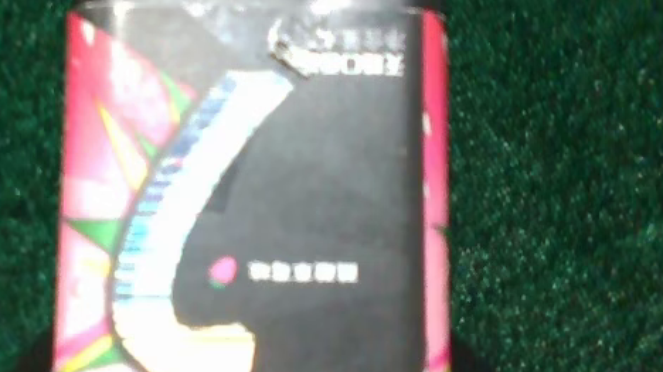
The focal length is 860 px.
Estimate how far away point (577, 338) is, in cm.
13.2
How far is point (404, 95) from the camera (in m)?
0.084
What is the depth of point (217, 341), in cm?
8.2
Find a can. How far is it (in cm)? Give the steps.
Location: (247, 239)
Edges: (61, 214), (446, 214)
Apparent span = 446 − 61 = 385 px
Actual span ≈ 3.8 cm
Depth = focal length × actual span ÷ apparent span = 860 × 3.8 ÷ 385 = 8.5 cm
